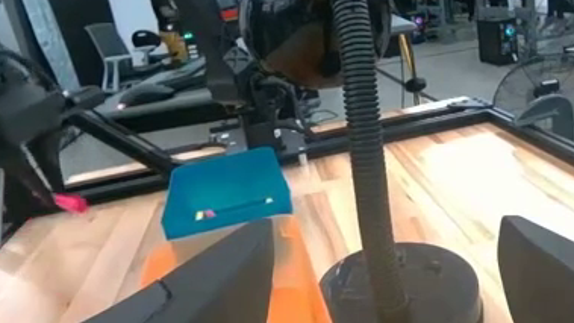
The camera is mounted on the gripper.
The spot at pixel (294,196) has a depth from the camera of 653 mm.
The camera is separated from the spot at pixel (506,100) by 2673 mm.
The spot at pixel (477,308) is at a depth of 342 mm.
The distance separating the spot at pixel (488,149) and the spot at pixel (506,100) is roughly 2247 mm.
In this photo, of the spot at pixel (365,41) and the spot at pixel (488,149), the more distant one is the spot at pixel (488,149).
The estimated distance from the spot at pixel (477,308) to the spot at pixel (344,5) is 231 mm.
